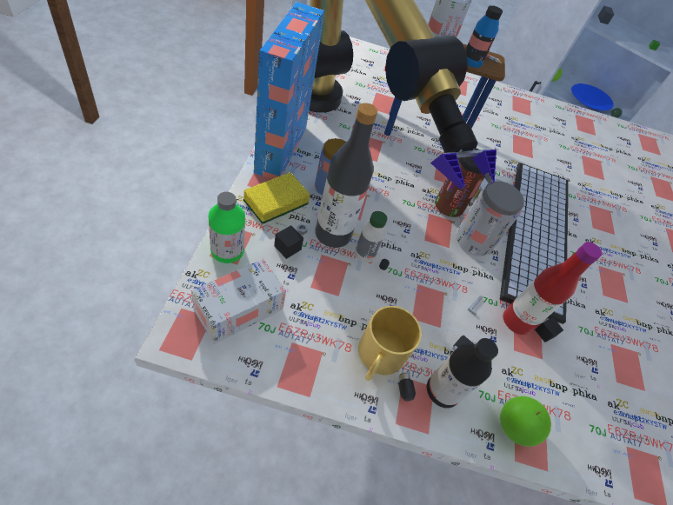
The distance separating the spot at 329,16 and the mug at 390,335 is roughly 0.700m.
Of the spot at 474,408 and the spot at 188,115, the one farther from the camera is the spot at 188,115.
The photo places the jar at 489,218 at a depth of 0.868m.
The depth of the mug at 390,335 is 0.804m.
The camera is separated from the spot at 584,347 by 0.870m.
Seen from the camera, the bottle at 549,290 lies at a depth of 0.754m.
